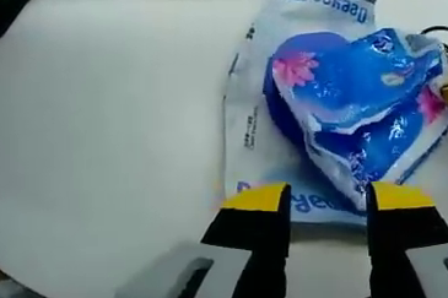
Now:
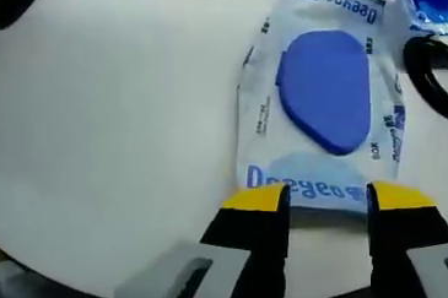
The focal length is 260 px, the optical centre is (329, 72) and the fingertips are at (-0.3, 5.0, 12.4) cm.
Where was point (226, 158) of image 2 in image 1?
[215, 170]
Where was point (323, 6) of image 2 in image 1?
[311, 7]
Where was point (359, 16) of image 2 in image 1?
[348, 16]
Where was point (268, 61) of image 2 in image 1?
[254, 69]
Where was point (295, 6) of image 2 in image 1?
[282, 9]
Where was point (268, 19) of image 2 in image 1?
[253, 24]
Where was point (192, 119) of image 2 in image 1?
[178, 132]
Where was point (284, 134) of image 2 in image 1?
[273, 146]
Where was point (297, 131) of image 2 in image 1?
[287, 143]
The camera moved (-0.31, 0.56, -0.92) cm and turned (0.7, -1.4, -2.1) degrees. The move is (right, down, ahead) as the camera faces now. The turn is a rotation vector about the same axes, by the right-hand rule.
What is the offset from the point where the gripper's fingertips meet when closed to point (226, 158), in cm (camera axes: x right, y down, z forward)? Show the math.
Match in image 1: (215, 170)
Lens distortion: too large to triangulate
Estimated depth ≈ 14.3 cm
Right of the camera ≈ -6.3 cm
Down from the camera ≈ 5.3 cm
Offset = (right, down, depth) − fingertips = (-6.3, 5.3, 14.3) − (-0.3, 5.0, 12.4) = (-6.0, 0.3, 1.9) cm
If I closed now, would that point be between the fingertips? no
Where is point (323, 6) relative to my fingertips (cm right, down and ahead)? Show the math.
Match in image 1: (311, 7)
Lens distortion: small
With the camera's turn undone = (311, 7) rotated by (-0.7, 1.4, 2.1) degrees = (320, 10)
Parallax in y = 10 − 6 = 4 px, too small to triangulate
Estimated depth ≈ 23.8 cm
Right of the camera = (x − centre x) × depth / focal length = (323 − 329) × 23.8 / 260 = -0.5 cm
Down from the camera = (y − centre y) × depth / focal length = (6 − 72) × 23.8 / 260 = -6.0 cm
Offset = (right, down, depth) − fingertips = (-0.5, -6.0, 23.8) − (-0.3, 5.0, 12.4) = (-0.2, -11.0, 11.4) cm
If I closed now, would that point be between the fingertips? no
